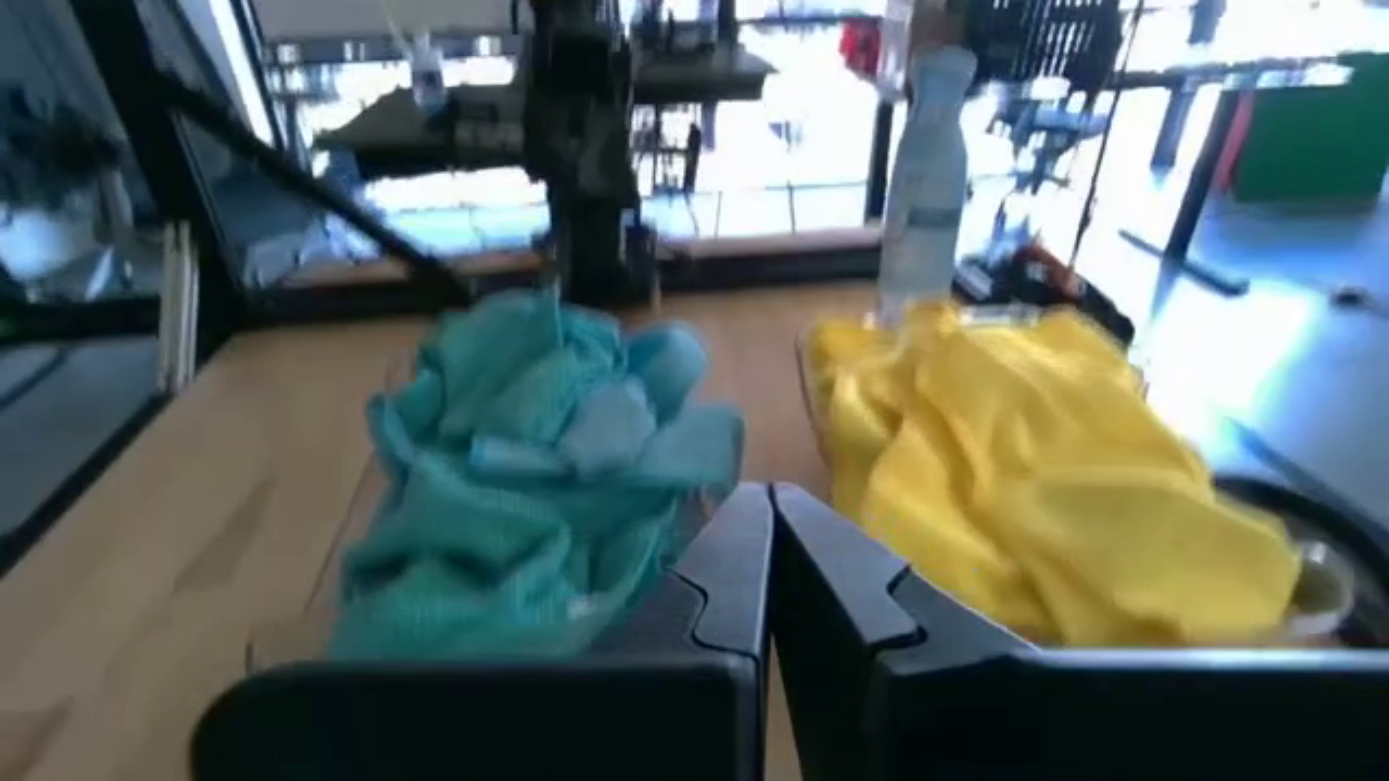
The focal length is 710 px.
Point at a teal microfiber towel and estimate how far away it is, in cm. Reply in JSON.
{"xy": [552, 447], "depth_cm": 31.5}
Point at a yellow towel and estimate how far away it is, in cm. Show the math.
Position in the image: (1021, 478)
Opposite edges: (836, 319), (1256, 639)
Apparent span = √((1256 - 836)² + (639 - 319)²) = 528 px
True span ≈ 25.3 cm
Depth = focal length × true span / apparent span = 710 × 25.3 / 528 = 34.0 cm
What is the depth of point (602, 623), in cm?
25.3
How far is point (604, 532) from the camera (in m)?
0.313
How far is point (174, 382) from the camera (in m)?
0.599
